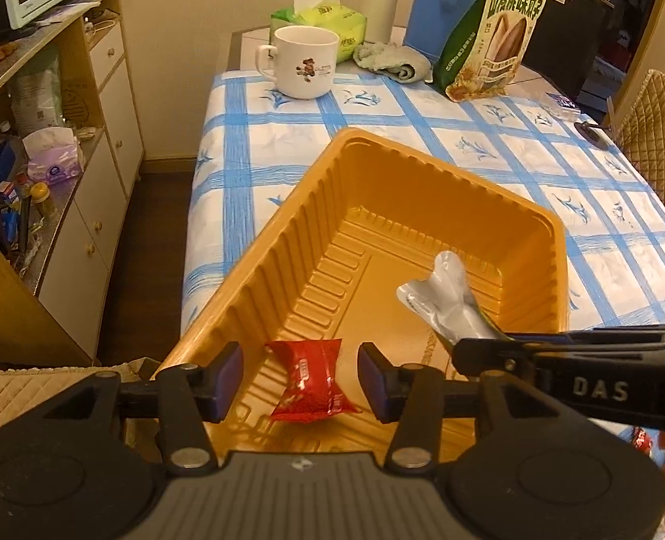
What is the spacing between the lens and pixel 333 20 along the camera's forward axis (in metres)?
0.489

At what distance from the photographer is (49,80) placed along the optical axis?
0.649 meters

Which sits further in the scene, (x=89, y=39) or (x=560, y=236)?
(x=89, y=39)

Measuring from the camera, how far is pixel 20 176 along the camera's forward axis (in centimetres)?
59.9

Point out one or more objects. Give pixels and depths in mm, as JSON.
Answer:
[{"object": "blue-checked tablecloth", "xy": [538, 140], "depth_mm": 506}, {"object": "orange ribbed plastic tray", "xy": [558, 262], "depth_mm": 255}]

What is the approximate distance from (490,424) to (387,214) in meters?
0.278

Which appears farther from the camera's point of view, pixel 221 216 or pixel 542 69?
pixel 542 69

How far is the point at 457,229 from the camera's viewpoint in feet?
1.055

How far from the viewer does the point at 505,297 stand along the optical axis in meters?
0.301

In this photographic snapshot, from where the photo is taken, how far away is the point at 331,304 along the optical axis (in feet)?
0.913

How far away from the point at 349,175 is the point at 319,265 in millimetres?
82

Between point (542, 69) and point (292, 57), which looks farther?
point (542, 69)

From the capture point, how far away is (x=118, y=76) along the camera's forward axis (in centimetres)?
91.6

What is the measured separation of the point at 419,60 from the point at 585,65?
0.858 meters

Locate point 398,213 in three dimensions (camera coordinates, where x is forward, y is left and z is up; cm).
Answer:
(33.3, -5.9, 5.0)

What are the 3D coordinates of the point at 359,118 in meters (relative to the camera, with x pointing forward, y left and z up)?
(0.444, -0.036, 0.188)

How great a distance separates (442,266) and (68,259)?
803 millimetres

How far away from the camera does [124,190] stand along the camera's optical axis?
1.073 meters
